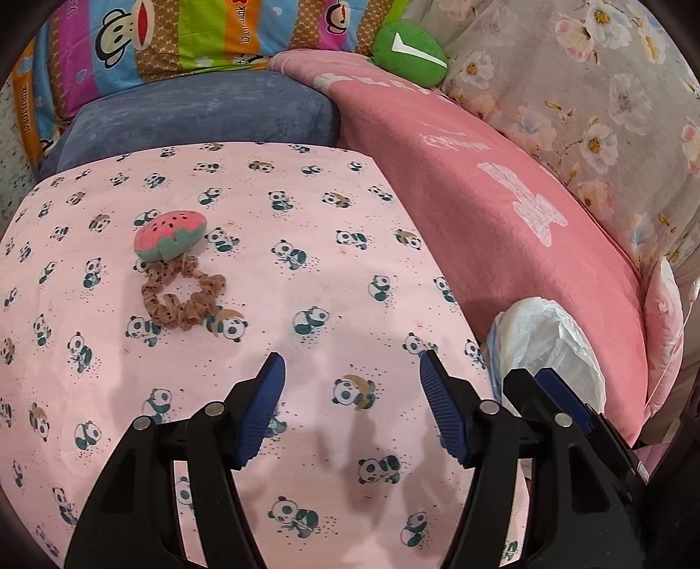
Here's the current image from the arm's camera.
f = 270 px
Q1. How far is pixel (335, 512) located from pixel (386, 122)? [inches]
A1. 24.9in

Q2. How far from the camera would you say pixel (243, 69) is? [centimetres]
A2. 66.0cm

